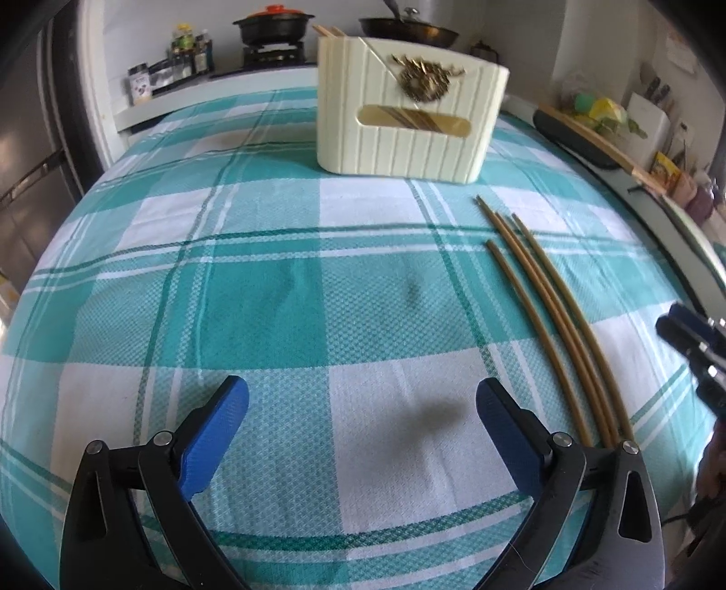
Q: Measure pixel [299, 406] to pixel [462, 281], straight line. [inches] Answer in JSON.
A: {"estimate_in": 4.6}
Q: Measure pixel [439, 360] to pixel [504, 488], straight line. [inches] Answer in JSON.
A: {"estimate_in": 2.8}
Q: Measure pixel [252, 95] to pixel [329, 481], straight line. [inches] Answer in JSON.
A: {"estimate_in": 26.0}
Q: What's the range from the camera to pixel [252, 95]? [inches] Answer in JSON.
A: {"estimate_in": 17.7}
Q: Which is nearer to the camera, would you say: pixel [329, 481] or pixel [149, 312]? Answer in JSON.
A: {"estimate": "pixel [329, 481]"}
